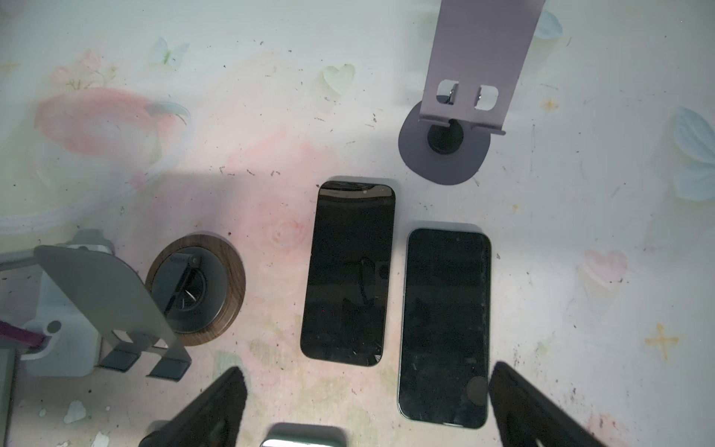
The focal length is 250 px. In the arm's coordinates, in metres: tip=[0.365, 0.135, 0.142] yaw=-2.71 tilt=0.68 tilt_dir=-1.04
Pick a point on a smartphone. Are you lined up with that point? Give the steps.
Smartphone: pixel (351, 252)
Going straight down, the gripper lands at: (373, 327)
Offset right in the picture ≈ -0.019 m
Offset up in the picture ≈ 0.061 m
Picture right, in the arm's axes = (cos(yaw), sin(yaw)) = (cos(-2.71), sin(-2.71)) = (-0.908, -0.418)
Picture up, in the arm's axes = (-sin(yaw), cos(yaw)) = (0.418, -0.908)
Move = offset right · picture right + offset up · picture up = -0.019 · (-0.908, -0.418) + 0.061 · (0.418, -0.908) = (0.043, -0.047) m
Target = tip + move = (0.365, 0.135) + (0.043, -0.047) = (0.408, 0.088) m
Distance to move = √(0.043² + (-0.047)²) = 0.064 m
Lined up (within 0.02 m)? 0.064 ≥ 0.02, so no
